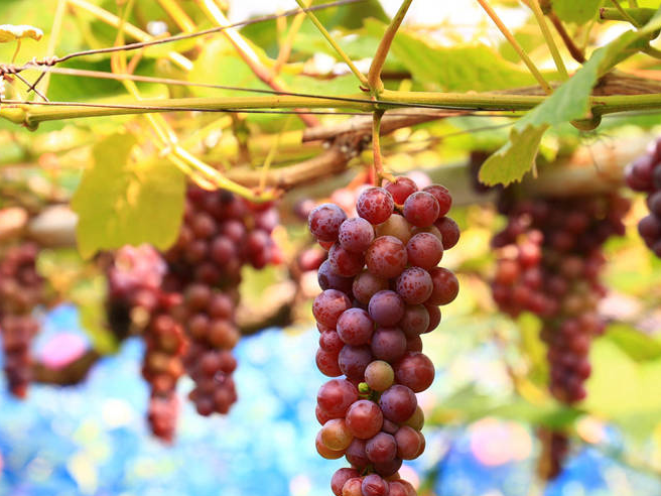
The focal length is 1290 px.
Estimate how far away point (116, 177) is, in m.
0.92
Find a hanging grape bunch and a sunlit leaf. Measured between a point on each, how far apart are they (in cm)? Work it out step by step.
Hanging grape bunch: at (380, 348), depth ≈ 62.4 cm
Sunlit leaf: at (127, 200), depth ≈ 92.8 cm
Gap across the image ≈ 21.3 cm
Depth gap = 92.8 - 62.4 = 30.4 cm
Straight-line distance = √(gap across the image² + depth gap²) = √(21.3² + 30.4²) = 37.1 cm
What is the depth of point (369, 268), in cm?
63.2
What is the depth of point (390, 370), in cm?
62.3
